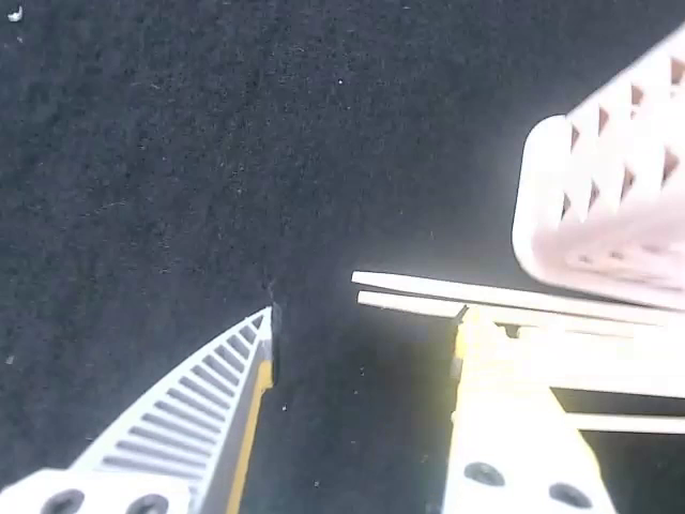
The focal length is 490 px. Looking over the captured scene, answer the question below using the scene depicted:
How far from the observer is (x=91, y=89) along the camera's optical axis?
188mm

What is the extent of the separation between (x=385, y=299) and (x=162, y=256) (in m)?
0.085

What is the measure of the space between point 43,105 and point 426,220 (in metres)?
0.154

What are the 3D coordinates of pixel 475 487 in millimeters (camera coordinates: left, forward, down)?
(-21, 72, 35)

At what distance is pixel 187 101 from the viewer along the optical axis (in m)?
0.191

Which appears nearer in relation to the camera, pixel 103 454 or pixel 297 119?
pixel 103 454

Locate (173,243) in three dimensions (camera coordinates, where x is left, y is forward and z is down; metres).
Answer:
(0.058, 0.180, -0.003)

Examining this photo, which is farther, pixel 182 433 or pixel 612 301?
pixel 612 301

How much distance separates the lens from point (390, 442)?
18.1 cm

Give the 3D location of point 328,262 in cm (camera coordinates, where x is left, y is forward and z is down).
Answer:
(0.1, 18.6, 0.5)

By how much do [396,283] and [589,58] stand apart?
130mm

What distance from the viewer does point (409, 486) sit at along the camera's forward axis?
0.592 ft

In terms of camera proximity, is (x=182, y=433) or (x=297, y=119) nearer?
(x=182, y=433)

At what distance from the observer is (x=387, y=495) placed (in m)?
0.180

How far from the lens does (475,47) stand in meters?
0.208

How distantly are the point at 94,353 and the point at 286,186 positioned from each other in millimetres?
92

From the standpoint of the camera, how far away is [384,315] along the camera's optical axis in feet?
0.611

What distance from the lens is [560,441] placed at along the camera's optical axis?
82 millimetres

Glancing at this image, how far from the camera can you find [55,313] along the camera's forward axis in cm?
17.3

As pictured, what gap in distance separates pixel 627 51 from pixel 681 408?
152 mm

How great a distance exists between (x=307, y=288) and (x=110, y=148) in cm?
9.2
